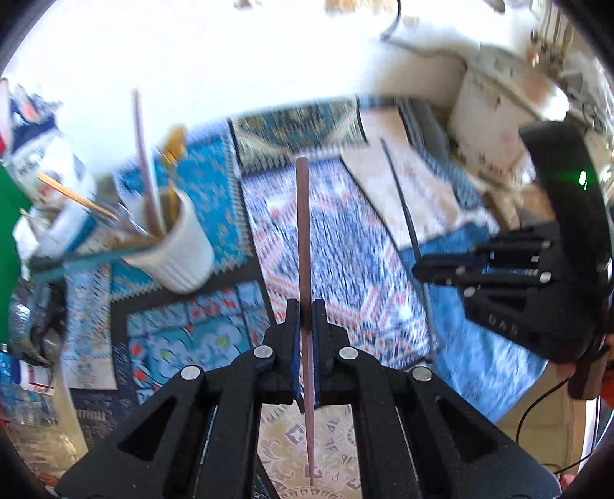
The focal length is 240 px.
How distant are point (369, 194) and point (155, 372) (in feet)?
1.222

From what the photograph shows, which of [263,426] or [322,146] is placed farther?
[322,146]

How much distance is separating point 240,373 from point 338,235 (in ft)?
0.810

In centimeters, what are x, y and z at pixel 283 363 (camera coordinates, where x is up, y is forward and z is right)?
(-4.0, 7.5, -0.8)

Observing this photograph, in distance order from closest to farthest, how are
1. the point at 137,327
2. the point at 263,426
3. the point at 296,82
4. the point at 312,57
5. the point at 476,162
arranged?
the point at 263,426 → the point at 137,327 → the point at 312,57 → the point at 296,82 → the point at 476,162

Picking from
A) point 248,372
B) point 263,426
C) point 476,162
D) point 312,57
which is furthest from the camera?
point 476,162

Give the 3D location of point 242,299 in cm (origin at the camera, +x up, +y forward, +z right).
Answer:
(-5.9, 25.4, -7.3)

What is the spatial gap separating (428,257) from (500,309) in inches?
3.58

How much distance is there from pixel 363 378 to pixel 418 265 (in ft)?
0.437

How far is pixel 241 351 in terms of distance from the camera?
22.4 centimetres

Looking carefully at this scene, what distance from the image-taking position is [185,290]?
25.0cm

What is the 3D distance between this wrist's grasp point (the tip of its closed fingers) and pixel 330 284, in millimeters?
139

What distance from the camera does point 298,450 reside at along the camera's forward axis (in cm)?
17.1

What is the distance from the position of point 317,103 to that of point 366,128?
110 millimetres

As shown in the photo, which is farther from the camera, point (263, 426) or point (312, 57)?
point (312, 57)

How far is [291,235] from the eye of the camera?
0.976ft

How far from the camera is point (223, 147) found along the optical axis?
1.232 feet

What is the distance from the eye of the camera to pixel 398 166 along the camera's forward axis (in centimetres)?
37.1

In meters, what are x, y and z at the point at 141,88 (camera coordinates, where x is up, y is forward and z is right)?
(0.246, 0.233, -0.257)

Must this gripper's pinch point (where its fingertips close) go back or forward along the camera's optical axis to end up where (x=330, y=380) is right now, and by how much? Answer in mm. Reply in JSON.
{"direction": "back", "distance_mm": 63}

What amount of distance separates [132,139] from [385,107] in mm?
487

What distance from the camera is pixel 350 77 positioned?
1.114 feet

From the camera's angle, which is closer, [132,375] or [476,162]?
[132,375]

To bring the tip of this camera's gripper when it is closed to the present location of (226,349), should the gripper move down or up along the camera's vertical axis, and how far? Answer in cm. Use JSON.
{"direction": "down", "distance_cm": 7.4}

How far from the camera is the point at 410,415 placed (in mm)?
55

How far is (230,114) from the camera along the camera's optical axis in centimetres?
34.2

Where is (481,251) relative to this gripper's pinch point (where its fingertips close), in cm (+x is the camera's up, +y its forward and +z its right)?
(3.2, 1.0, 13.0)
